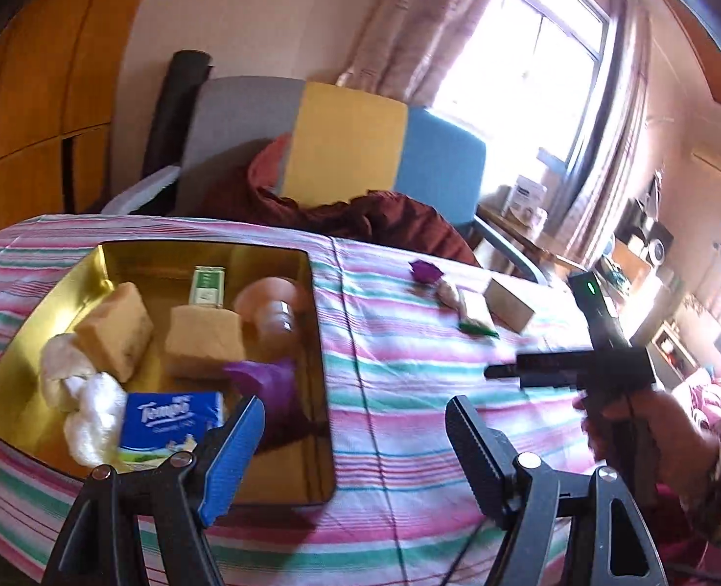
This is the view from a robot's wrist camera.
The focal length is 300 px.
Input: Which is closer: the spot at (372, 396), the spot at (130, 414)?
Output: the spot at (130, 414)
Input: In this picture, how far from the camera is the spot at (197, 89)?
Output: about 809 mm
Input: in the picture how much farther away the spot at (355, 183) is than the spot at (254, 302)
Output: about 732 mm
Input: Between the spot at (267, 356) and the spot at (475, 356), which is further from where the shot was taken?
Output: the spot at (475, 356)
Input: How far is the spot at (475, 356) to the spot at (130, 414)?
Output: about 361 mm
